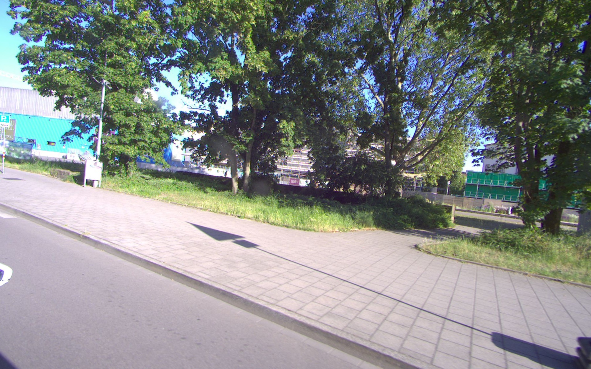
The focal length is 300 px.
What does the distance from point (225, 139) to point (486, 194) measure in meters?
67.0

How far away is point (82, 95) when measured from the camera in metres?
14.8

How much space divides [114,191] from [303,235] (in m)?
10.4

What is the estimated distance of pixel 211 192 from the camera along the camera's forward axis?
18386 millimetres

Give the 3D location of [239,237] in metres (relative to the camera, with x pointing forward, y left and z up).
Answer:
(7.32, 1.39, -1.03)

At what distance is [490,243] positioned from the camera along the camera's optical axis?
9.59 meters

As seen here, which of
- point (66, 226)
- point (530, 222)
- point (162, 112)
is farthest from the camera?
point (162, 112)

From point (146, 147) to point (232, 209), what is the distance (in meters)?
7.94

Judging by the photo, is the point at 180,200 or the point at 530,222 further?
the point at 180,200

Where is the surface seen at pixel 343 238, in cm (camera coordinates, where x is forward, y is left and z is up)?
(880, -136, -127)

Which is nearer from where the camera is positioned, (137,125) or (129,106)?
(129,106)

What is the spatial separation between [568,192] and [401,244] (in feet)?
16.3

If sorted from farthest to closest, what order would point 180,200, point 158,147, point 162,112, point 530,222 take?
1. point 158,147
2. point 162,112
3. point 180,200
4. point 530,222

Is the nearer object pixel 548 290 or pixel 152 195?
pixel 548 290

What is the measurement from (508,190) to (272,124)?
65.2m

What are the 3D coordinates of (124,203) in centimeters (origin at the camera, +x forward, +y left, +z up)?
(1087, 616, -35)

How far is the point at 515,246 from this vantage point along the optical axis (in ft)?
30.1

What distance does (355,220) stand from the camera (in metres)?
11.8

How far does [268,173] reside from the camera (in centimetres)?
2019

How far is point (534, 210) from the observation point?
887 centimetres

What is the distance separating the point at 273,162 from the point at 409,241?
36.6 feet

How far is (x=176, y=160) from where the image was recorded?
64.7 meters

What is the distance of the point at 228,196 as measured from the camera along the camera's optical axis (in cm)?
1700
